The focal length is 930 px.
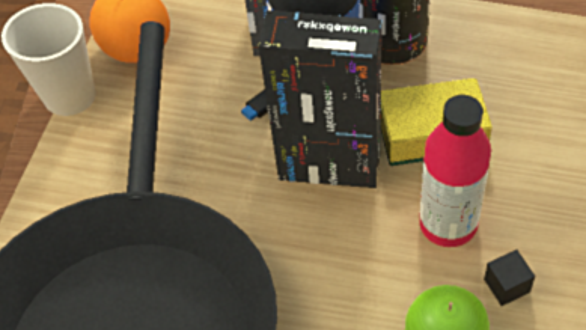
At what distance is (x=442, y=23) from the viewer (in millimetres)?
946

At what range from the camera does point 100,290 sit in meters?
0.789

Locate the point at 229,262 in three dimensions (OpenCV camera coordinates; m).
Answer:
(-0.052, 0.081, 0.780)

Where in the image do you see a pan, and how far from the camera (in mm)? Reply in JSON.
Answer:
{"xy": [116, 323], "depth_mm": 770}

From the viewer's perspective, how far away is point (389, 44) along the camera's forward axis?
34.97 inches

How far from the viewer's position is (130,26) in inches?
34.91

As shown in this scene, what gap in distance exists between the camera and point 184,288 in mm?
784

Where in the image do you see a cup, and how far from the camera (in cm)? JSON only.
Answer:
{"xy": [57, 73], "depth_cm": 84.8}

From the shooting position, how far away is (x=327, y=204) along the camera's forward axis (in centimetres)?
82.7

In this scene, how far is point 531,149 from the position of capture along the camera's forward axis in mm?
846

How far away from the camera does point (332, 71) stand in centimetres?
71.2
